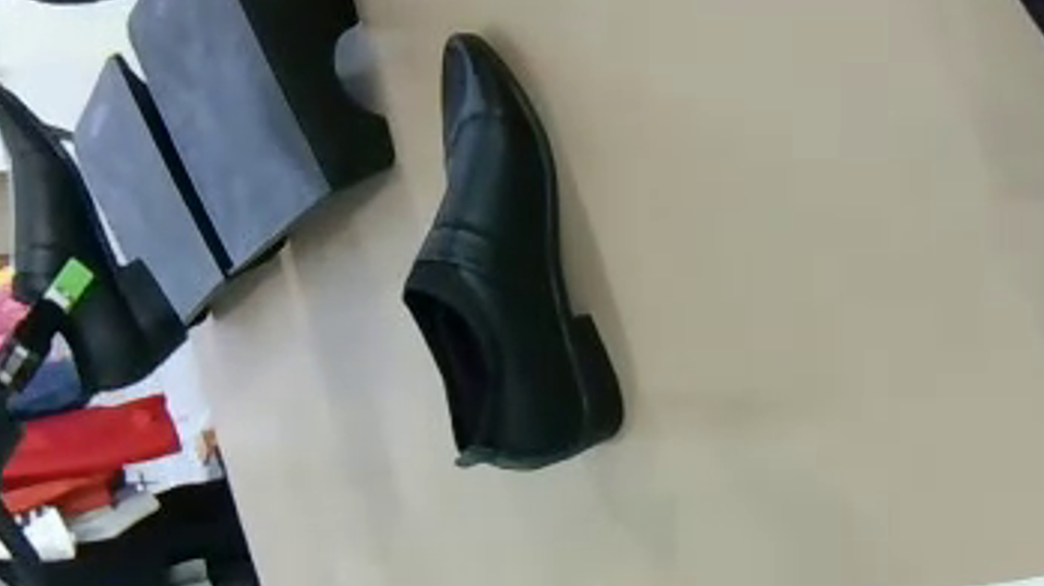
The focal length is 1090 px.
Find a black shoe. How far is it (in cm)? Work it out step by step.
Pixel: (524, 369)
Endpoints: (411, 277), (557, 234)
Apparent size = √((557 − 411)² + (277 − 234)²) = 152 px
Real size ≈ 9.1 cm
Depth = focal length × real size / apparent size = 1090 × 9.1 / 152 = 65.3 cm
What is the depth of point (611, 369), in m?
0.645
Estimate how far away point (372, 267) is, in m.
0.842
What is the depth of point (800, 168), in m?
0.519
